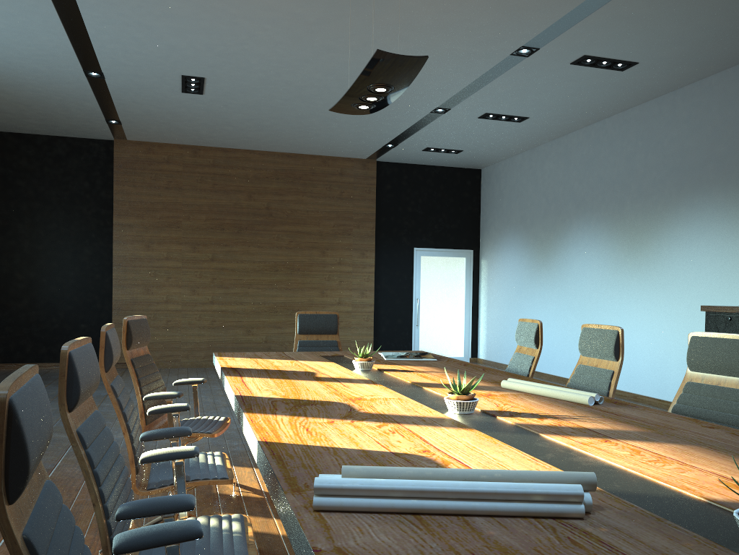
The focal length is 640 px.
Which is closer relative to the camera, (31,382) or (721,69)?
(31,382)

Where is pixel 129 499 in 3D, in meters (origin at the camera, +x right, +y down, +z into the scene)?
(-0.84, 0.68, 2.25)

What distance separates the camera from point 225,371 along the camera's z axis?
3.90m

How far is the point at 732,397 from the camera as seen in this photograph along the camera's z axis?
121 inches

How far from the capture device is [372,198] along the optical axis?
37.9ft

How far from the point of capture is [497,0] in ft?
17.2

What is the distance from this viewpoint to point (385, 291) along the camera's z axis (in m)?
11.8

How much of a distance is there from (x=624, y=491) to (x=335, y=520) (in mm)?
771

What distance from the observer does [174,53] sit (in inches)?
258

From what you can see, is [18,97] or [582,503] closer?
[582,503]

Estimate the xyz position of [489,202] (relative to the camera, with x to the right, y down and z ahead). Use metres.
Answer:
(2.24, -1.94, 11.91)

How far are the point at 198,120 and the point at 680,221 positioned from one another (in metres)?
6.47

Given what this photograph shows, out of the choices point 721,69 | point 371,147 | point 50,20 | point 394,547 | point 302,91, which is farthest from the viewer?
point 371,147

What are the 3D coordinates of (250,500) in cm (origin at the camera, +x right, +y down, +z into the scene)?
(-73, 119, 395)

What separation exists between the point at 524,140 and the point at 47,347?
26.9 ft

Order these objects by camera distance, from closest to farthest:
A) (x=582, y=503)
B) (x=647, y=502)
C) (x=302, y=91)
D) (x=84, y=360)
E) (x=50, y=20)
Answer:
1. (x=582, y=503)
2. (x=647, y=502)
3. (x=84, y=360)
4. (x=50, y=20)
5. (x=302, y=91)

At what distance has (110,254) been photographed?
34.2 feet

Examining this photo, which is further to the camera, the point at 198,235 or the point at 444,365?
the point at 198,235

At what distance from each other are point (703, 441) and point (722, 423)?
3.36ft

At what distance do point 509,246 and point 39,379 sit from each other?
1034cm

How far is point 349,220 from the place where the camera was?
11.4 meters

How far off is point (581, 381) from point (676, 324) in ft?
13.3

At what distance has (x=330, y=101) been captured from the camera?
26.6ft
